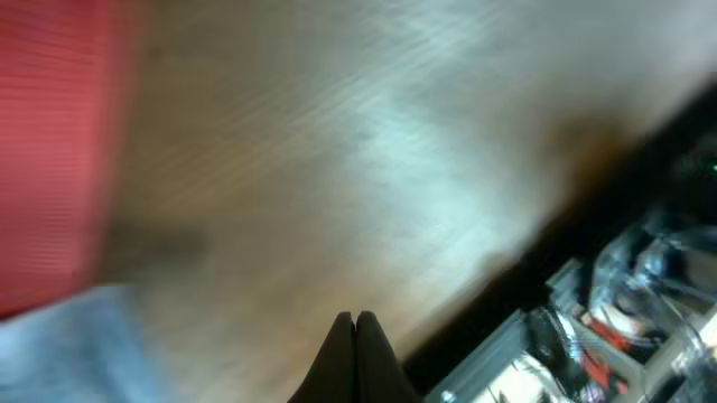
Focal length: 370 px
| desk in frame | Yep |
